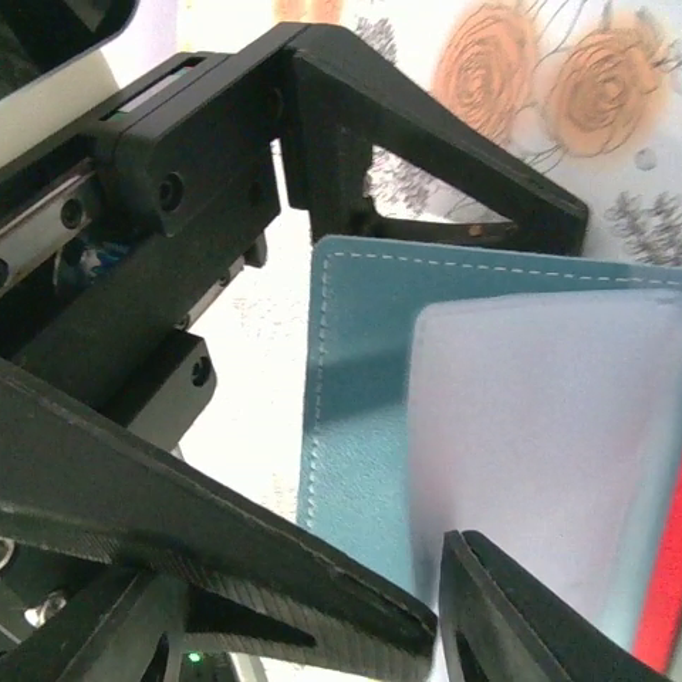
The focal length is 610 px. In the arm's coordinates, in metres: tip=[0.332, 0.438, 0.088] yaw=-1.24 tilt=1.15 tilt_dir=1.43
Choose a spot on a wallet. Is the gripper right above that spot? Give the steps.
Wallet: at (567, 355)
Going straight down, the gripper lands at: (320, 563)
Gap right in the image ≈ 0.012 m
Gap up in the image ≈ 0.032 m
Image right, in the arm's axes = (cos(yaw), sin(yaw)) = (cos(-1.24), sin(-1.24)) = (0.325, -0.946)
Image up, in the arm's axes = (-sin(yaw), cos(yaw)) = (0.946, 0.325)
Move = gap right × image right + gap up × image up = 0.012 × (0.325, -0.946) + 0.032 × (0.946, 0.325) = (0.034, -0.001) m
Goal = tip + move = (0.332, 0.438) + (0.034, -0.001) = (0.366, 0.437) m
Distance to move = √(0.034² + (-0.001)²) = 0.034 m
Lined up (within 0.02 m)? 0.034 ≥ 0.02, so no
